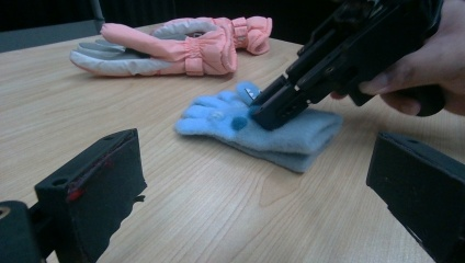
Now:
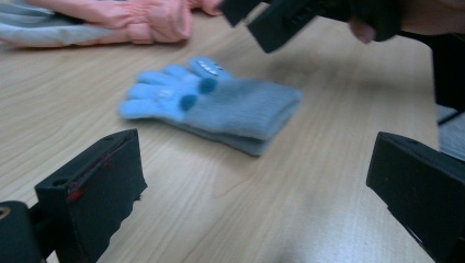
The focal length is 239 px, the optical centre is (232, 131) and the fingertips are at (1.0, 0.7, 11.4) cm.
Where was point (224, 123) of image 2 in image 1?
[270, 141]
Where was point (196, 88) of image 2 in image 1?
[245, 111]
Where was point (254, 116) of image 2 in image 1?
[298, 133]
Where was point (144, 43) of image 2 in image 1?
[196, 74]
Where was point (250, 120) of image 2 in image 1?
[294, 136]
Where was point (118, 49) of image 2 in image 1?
[174, 79]
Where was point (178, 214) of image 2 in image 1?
[228, 217]
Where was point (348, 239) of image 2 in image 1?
[395, 257]
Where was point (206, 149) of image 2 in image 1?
[253, 164]
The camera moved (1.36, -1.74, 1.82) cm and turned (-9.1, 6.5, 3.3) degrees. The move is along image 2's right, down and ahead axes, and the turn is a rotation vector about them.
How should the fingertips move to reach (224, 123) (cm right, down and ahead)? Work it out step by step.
Match in image 1: (270, 141)
Lens distortion: small
With the camera's turn undone = (270, 141) rotated by (9.1, -6.5, -3.3) degrees = (242, 102)
Parallax in y = 102 - 123 = -21 px
Pixels from centre = 102 - 131 = -29 px
Depth = (focal length * move down - pixels from centre * move ahead) / parallax = (239 * (-1.74) - (-29) * 1.82) / (-21) = (-415.86 - (-52.78)) / (-21) = -363.08 / (-21) = 17.3 cm
Right of the camera = (x - centre x) * depth / focal length = (224 - 232) * 17.3 / 239 = -0.6 cm
Down from the camera = (y - centre y) * depth / focal length = (123 - 131) * 17.3 / 239 = -0.6 cm
From the fingertips = (right, down, depth) - fingertips = (-0.6, -0.6, 17.3) - (1.0, 0.7, 11.4) = (-1.6, -1.3, 5.9) cm
If I closed now, would that point be between the fingertips? no
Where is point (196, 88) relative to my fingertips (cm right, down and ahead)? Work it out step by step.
Match in image 1: (245, 111)
Lens distortion: small
With the camera's turn undone = (245, 111) rotated by (9.1, -6.5, -3.3) degrees = (215, 72)
Parallax in x = 215 - 196 = 19 px
Pixels from centre = 215 - 232 = -17 px
Depth = (focal length * move right - pixels from centre * move ahead) / parallax = (239 * 1.36 - (-17) * 1.82) / 19 = (325.04 - (-30.94)) / 19 = 355.98 / 19 = 18.7 cm
Right of the camera = (x - centre x) * depth / focal length = (196 - 232) * 18.7 / 239 = -2.8 cm
Down from the camera = (y - centre y) * depth / focal length = (88 - 131) * 18.7 / 239 = -3.4 cm
From the fingertips = (right, down, depth) - fingertips = (-2.8, -3.4, 18.7) - (1.0, 0.7, 11.4) = (-3.8, -4.1, 7.3) cm
If I closed now, would that point be between the fingertips? no
